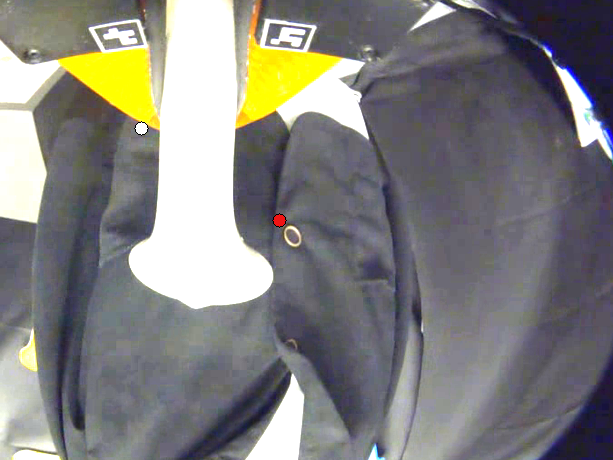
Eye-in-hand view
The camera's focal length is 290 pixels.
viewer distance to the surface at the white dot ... 241 millimeters
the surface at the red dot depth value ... 291 millimeters
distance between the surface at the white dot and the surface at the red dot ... 175 millimeters
